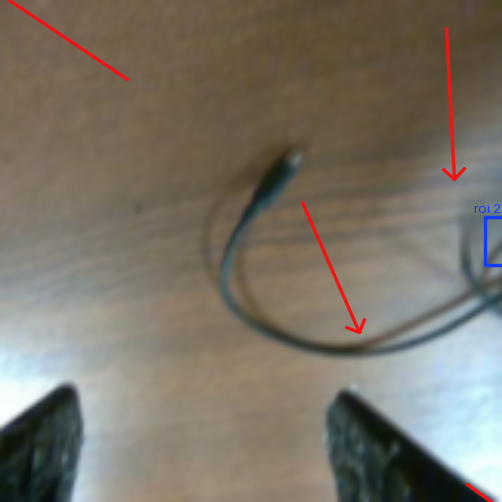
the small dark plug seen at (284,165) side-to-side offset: Right by 3.6 cm
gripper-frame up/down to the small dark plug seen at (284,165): Up by 1.0 cm
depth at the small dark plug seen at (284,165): 23.0 cm
